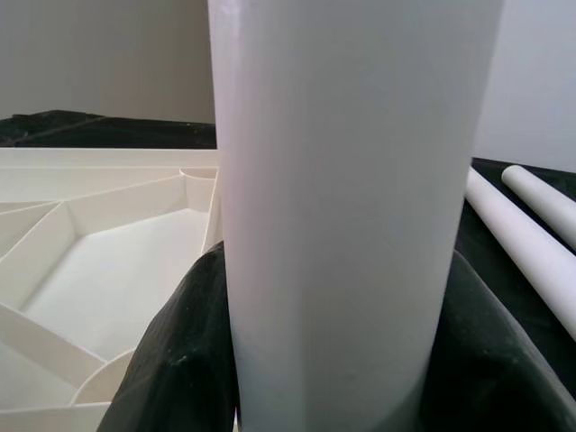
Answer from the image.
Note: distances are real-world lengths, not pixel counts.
The segment joining the spot at (x=271, y=287) and the spot at (x=356, y=63) has a length of 1.3 inches.
Straight-line distance, the spot at (x=232, y=305) to the spot at (x=436, y=372): 1.4 inches.
Measured from the camera, the spot at (x=356, y=63) is 1.8 inches away.
From the viewpoint of this photo, the spot at (x=436, y=372) is 2.4 inches away.
